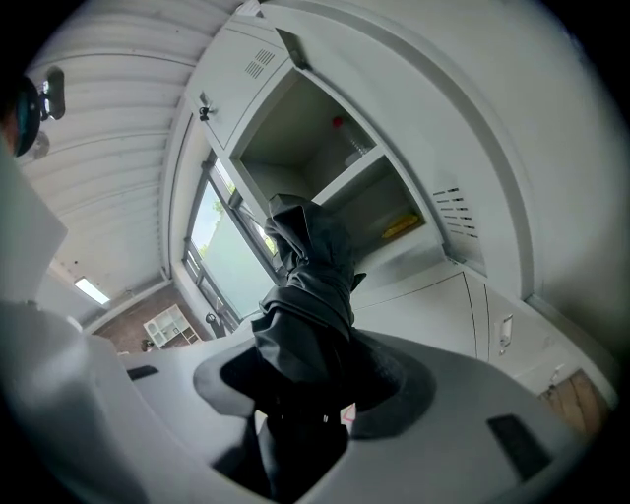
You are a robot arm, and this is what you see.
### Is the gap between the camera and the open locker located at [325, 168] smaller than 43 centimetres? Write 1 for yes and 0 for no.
0

